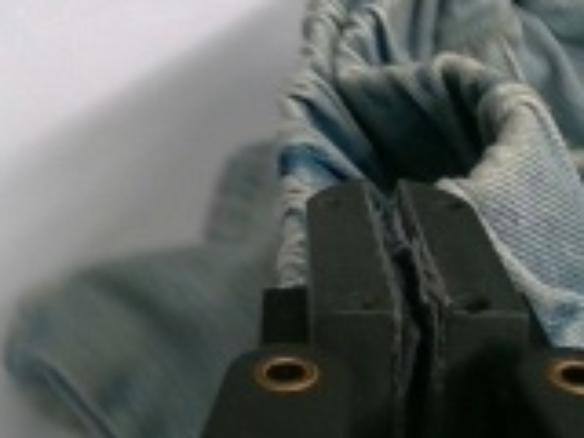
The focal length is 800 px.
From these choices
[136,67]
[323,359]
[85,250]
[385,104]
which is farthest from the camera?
[136,67]

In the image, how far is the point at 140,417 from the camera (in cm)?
23.0

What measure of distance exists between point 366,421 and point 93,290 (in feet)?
0.591

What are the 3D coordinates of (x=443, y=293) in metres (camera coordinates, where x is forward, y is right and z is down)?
(0.082, 0.016, 0.008)

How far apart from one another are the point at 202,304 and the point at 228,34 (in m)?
0.134

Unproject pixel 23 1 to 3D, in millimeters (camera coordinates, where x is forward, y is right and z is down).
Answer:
(309, -104, -85)

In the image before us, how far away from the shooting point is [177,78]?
0.310 metres

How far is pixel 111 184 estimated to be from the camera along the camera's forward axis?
0.275 metres

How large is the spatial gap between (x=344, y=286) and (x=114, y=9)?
26.5cm

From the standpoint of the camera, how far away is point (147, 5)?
1.075ft

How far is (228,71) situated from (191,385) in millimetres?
137

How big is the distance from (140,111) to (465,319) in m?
0.235

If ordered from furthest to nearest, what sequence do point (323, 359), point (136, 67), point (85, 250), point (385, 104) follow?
point (136, 67), point (85, 250), point (385, 104), point (323, 359)

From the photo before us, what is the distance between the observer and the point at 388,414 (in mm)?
82

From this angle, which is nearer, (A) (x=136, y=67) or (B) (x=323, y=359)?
(B) (x=323, y=359)

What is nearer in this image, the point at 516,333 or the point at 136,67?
the point at 516,333

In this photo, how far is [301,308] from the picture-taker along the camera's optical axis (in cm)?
9.1

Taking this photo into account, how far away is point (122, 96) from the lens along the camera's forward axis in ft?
0.975

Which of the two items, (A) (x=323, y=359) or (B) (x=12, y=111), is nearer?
(A) (x=323, y=359)

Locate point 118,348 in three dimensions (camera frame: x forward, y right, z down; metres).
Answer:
(0.238, -0.051, 0.038)

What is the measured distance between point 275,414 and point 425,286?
0.028 m

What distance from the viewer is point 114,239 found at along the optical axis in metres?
0.265

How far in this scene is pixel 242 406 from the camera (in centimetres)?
6.8
